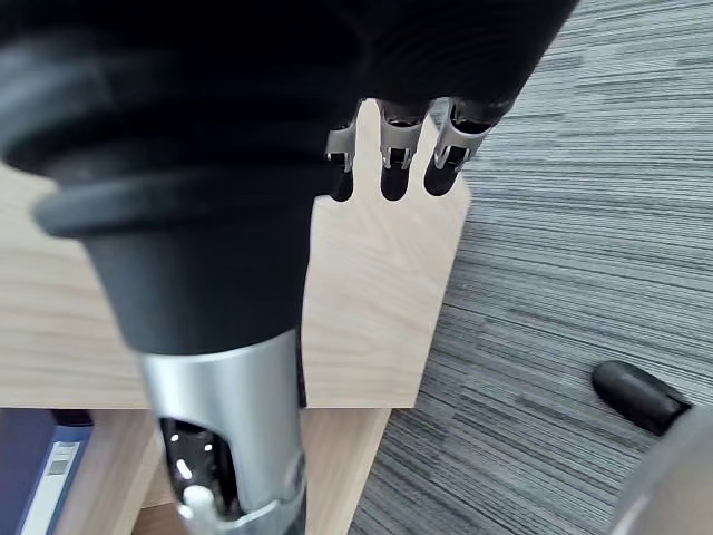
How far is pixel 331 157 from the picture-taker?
13.9 cm

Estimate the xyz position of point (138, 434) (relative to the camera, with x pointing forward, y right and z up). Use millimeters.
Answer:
(340, -212, -156)

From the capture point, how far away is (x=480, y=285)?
0.650 m

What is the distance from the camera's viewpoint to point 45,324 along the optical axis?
0.212m

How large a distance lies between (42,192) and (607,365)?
2.176ft

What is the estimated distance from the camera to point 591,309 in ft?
1.761

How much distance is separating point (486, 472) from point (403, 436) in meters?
0.153

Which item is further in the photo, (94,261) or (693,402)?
(693,402)

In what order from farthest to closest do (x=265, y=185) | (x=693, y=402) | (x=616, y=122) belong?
1. (x=616, y=122)
2. (x=693, y=402)
3. (x=265, y=185)

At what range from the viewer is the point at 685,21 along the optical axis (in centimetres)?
55.7

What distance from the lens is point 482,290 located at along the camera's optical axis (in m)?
0.646

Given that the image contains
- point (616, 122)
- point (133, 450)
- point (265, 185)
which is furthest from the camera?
point (616, 122)

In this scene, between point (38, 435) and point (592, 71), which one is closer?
point (38, 435)

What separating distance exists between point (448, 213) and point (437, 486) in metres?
0.486

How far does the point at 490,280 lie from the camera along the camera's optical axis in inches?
25.31

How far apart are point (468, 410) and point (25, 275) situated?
24.30 inches

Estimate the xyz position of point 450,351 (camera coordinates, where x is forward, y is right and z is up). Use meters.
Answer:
(0.645, 0.200, -0.136)

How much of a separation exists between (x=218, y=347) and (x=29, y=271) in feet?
0.743

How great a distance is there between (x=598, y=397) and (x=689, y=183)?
359 millimetres

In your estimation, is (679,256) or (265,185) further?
(679,256)

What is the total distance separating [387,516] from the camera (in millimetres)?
617

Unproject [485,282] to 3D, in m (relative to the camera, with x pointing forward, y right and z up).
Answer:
(0.648, 0.268, -0.002)

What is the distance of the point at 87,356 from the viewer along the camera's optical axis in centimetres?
23.0
